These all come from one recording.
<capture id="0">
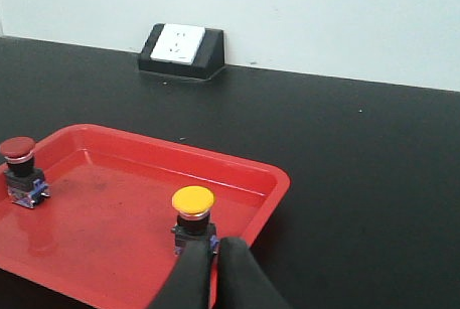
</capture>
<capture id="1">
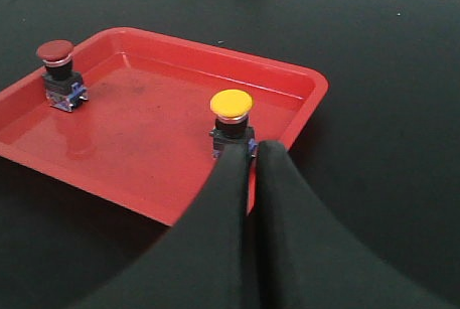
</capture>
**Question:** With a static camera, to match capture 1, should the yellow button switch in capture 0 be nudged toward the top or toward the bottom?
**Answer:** toward the top

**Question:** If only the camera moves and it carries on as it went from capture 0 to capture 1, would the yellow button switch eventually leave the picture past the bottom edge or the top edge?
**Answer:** the top edge

